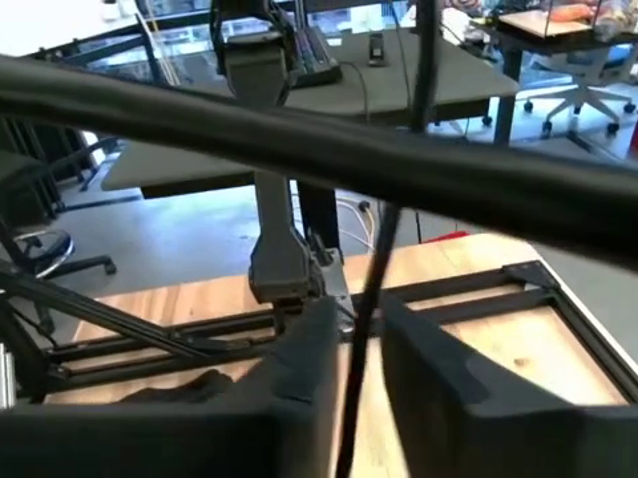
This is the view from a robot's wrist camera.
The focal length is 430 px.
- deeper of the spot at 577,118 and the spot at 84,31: spot at 577,118
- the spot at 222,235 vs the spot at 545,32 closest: spot at 545,32
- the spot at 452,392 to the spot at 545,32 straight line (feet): 6.9
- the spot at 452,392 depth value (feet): 0.2
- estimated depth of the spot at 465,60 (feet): 3.0
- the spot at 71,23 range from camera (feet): 7.7
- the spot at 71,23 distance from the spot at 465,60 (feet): 7.8
